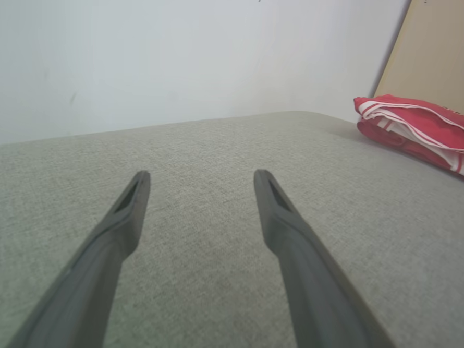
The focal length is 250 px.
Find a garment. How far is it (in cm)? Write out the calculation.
Location: (432, 132)
Opposite edges: (429, 163), (447, 109)
Size in the image = √((447 - 429)² + (163 - 109)²) = 57 px
Physical size ≈ 6.2 cm
Depth = focal length · physical size / size in the image = 250 · 6.2 / 57 = 27.2 cm
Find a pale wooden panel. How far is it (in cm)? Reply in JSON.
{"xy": [453, 35], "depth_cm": 74.3}
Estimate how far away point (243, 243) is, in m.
0.131
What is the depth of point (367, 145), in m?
0.294
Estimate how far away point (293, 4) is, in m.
0.593
